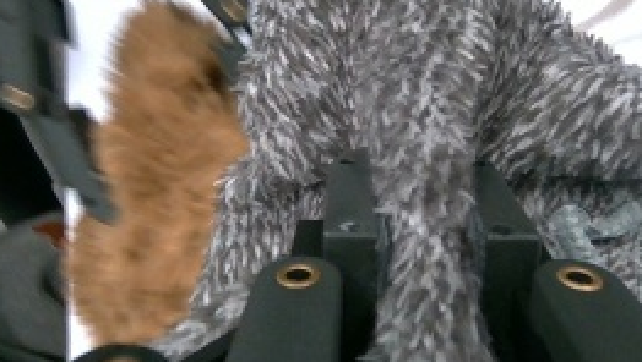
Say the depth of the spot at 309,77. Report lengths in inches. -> 4.1 in
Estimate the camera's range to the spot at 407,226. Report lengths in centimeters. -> 7.6 cm
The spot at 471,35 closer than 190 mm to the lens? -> yes
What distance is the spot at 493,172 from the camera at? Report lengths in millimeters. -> 89 mm
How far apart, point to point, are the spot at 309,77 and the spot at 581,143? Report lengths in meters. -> 0.051 m
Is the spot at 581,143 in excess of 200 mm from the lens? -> no
